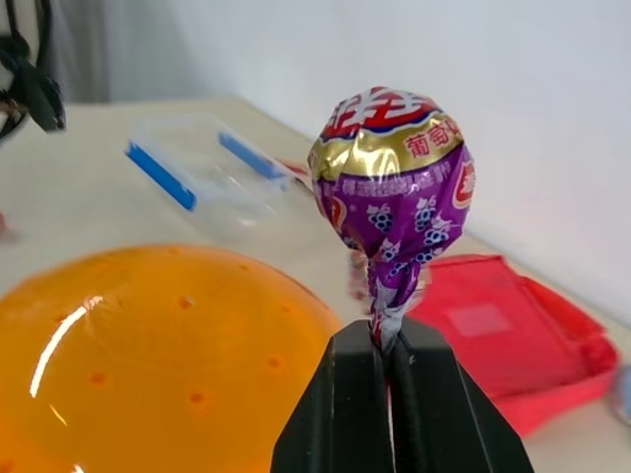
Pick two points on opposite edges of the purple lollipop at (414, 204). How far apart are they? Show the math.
Actual span ≈ 2.6 cm
Opposite edges: (339, 236), (475, 180)
Span in pixels = √((475 - 339)² + (236 - 180)²) = 147 px
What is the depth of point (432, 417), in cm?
6.6
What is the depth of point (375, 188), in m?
0.079
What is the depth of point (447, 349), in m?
0.080
